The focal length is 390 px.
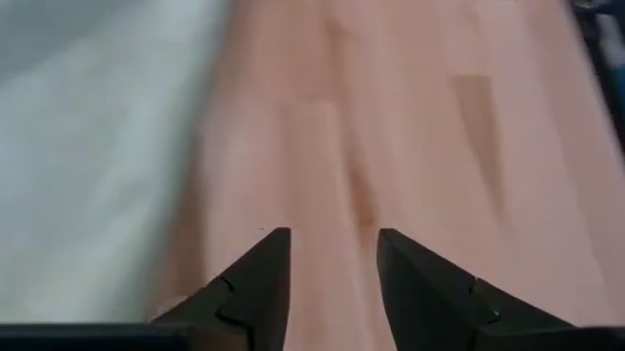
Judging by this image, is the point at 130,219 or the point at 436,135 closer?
the point at 130,219

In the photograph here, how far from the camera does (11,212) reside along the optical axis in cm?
19.7

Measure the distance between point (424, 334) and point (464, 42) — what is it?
280mm

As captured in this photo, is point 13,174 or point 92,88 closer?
point 13,174

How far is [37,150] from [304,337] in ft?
0.59

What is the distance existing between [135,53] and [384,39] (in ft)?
0.56

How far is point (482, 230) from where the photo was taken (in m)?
0.26

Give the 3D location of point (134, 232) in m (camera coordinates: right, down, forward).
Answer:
(-0.097, 0.031, 0.209)

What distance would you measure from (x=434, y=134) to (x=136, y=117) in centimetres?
19.4

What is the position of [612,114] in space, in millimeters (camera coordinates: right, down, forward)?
(245, -50, 321)

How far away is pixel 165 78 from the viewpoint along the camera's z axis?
0.779ft

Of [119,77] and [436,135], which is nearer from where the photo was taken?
[119,77]

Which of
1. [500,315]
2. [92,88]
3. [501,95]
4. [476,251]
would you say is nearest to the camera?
[500,315]

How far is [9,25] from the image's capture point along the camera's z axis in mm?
223

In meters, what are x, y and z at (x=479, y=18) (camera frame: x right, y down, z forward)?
(0.134, -0.126, 0.314)

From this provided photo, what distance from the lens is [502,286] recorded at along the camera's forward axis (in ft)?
0.83

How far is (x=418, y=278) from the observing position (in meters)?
0.08

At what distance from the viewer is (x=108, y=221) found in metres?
0.21

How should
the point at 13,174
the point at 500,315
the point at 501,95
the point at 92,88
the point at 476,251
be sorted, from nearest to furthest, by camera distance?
1. the point at 500,315
2. the point at 13,174
3. the point at 92,88
4. the point at 476,251
5. the point at 501,95

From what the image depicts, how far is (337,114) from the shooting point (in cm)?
25.9

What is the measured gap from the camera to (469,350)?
0.199 feet

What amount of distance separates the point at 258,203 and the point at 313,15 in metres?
0.14

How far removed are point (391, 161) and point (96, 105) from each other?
7.24 inches
